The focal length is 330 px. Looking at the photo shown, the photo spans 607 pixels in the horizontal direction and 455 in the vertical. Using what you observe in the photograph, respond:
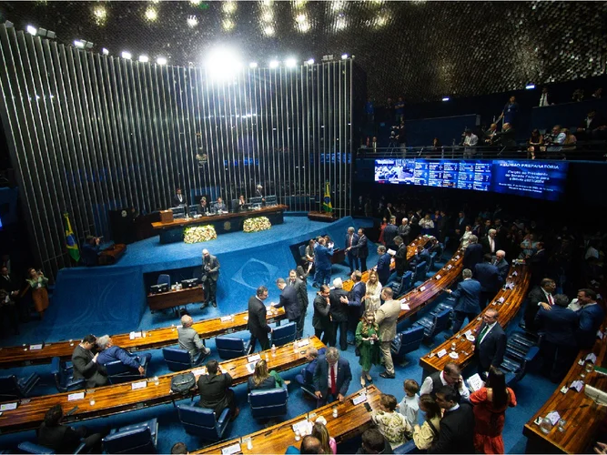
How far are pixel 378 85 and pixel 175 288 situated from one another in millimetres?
14017

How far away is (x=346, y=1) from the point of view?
575 inches

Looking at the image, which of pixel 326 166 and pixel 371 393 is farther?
pixel 326 166

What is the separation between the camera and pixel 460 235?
38.5 feet

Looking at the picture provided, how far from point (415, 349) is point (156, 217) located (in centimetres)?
1079

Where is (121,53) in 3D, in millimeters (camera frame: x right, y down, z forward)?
(-6660, -6371, 11914)

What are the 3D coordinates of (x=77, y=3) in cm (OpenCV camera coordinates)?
(-781, -775, 1123)

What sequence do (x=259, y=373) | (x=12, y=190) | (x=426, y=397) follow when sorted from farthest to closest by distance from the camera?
(x=12, y=190), (x=259, y=373), (x=426, y=397)

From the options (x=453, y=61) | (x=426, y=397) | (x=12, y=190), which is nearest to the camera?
(x=426, y=397)

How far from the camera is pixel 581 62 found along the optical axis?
33.8ft

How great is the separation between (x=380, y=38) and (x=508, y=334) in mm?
13669

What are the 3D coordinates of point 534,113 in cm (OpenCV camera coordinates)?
(821, -406, 1194)

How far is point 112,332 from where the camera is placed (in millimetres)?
8076

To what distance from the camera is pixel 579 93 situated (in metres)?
10.5

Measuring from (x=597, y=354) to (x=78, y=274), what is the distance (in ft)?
37.4

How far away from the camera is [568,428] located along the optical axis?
12.6ft

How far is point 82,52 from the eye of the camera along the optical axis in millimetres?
11003

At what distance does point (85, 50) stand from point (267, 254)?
929cm

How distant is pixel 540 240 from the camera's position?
29.5 feet

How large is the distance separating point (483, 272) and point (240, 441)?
5893 mm

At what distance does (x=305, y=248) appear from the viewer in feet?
37.2

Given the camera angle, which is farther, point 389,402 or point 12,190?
point 12,190

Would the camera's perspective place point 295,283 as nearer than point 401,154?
Yes
